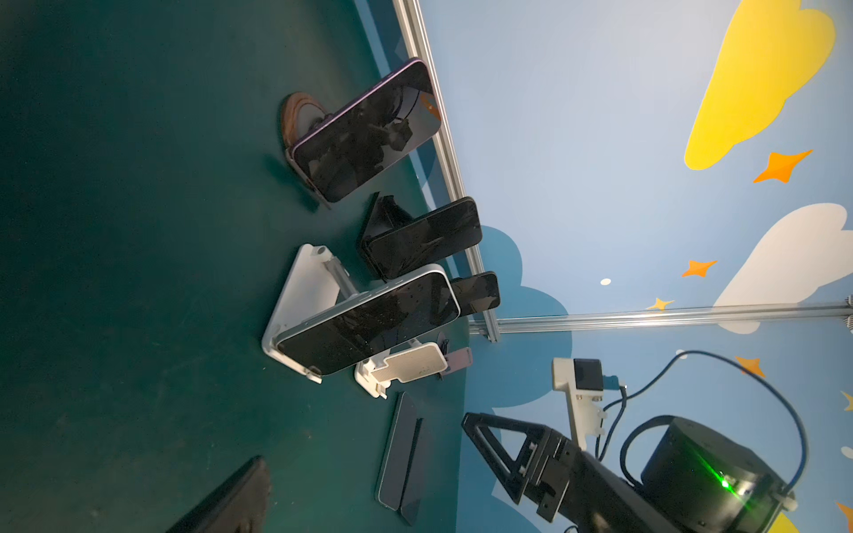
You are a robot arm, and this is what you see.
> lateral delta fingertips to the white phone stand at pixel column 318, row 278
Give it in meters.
0.102 m left
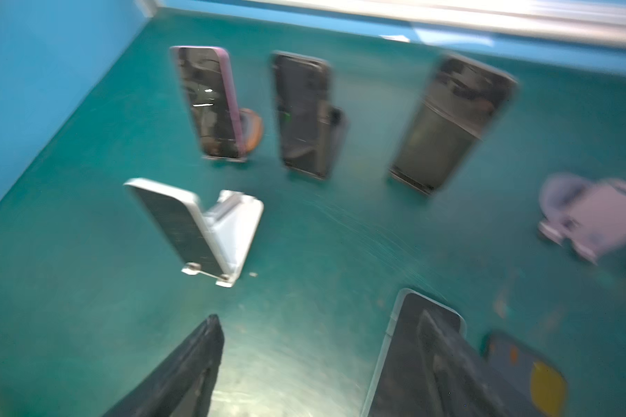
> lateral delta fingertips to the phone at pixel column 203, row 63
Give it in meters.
0.138 m left
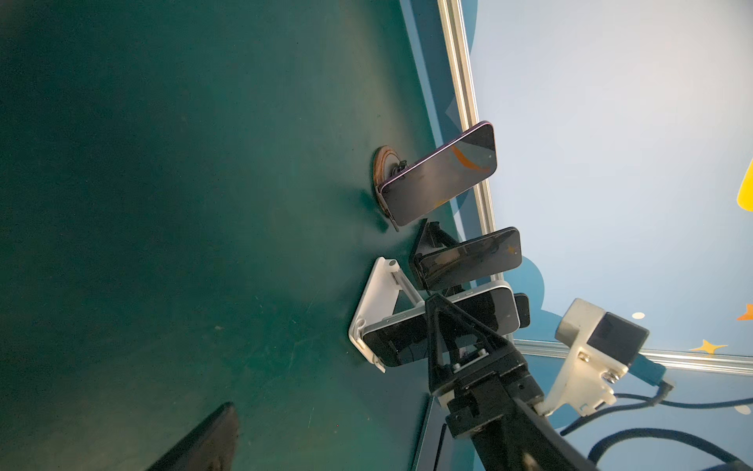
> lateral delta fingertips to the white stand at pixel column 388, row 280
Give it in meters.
0.020 m right
